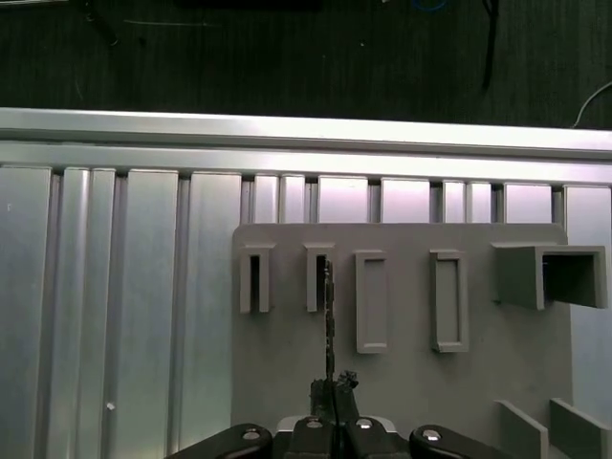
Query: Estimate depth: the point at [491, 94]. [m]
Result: 1.063 metres
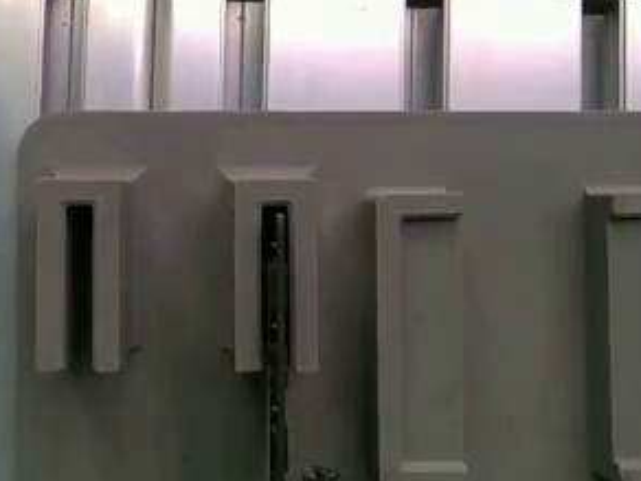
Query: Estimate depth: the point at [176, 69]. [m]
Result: 0.183 metres
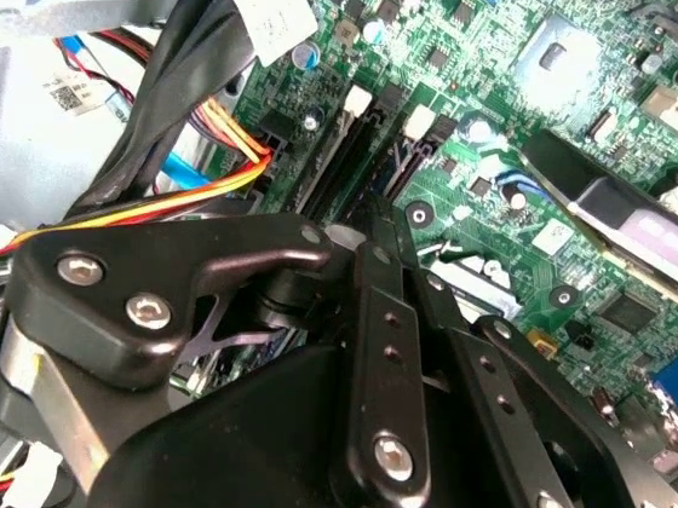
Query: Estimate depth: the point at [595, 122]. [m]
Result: 0.167 metres
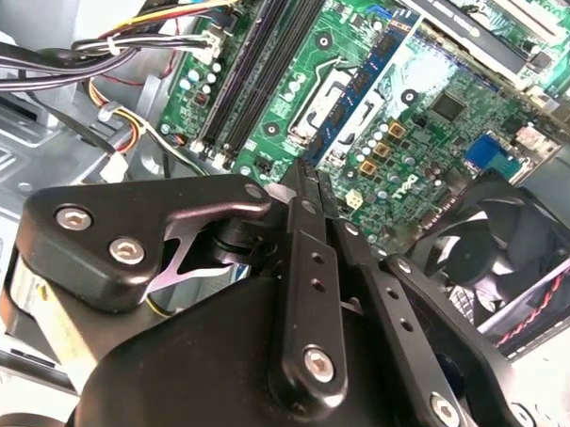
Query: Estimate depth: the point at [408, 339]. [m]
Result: 0.082 metres
